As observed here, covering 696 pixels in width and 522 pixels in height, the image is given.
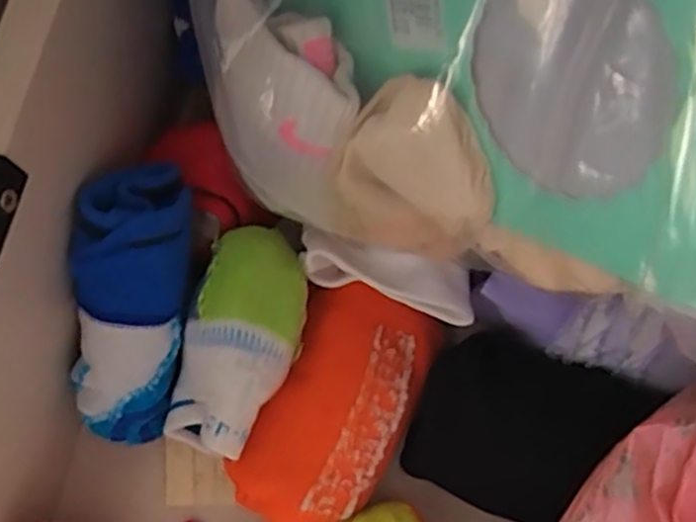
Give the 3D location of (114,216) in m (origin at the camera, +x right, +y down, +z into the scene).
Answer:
(-0.093, -0.018, 0.274)

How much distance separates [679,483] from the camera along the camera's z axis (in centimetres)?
23.2

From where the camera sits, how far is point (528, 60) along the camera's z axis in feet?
0.575

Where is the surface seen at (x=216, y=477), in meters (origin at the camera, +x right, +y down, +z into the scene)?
(-0.066, 0.108, 0.346)

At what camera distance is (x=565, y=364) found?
1.031 feet

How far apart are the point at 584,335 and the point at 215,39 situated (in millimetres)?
190

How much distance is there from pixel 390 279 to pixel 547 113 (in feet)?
0.417

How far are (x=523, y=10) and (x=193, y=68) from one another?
0.212 meters

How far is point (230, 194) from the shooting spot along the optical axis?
318 millimetres

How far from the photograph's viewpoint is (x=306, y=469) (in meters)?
0.304

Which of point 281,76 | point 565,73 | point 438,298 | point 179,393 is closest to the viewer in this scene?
point 565,73

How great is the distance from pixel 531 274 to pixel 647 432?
6.5 centimetres

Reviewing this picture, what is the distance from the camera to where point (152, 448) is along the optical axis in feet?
1.134

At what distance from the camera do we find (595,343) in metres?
0.297

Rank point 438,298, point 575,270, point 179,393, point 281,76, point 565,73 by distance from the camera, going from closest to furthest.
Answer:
point 565,73 < point 575,270 < point 281,76 < point 438,298 < point 179,393

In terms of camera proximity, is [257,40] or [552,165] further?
[257,40]

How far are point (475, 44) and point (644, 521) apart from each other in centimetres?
15.9

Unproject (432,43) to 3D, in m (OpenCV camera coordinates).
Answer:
(0.024, -0.063, 0.202)

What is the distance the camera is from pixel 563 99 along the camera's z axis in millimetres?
172

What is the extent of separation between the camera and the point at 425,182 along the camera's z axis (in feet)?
0.712

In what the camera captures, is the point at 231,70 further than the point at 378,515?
No

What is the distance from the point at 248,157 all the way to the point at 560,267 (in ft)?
0.414
